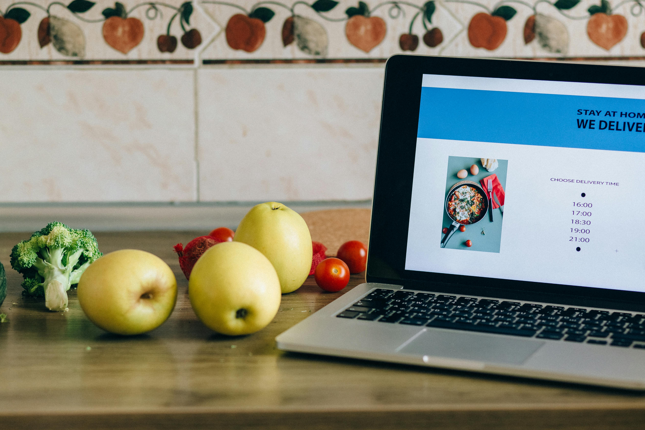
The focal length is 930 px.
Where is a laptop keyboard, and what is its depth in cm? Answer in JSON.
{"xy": [511, 319], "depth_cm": 74.0}
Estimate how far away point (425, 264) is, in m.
0.836
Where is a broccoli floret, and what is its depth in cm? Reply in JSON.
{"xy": [53, 262], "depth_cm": 83.7}
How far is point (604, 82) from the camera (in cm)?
80.6
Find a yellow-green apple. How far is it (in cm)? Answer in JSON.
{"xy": [128, 292], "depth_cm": 71.5}
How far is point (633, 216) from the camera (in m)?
0.789
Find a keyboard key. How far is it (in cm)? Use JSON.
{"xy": [482, 329], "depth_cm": 71.7}
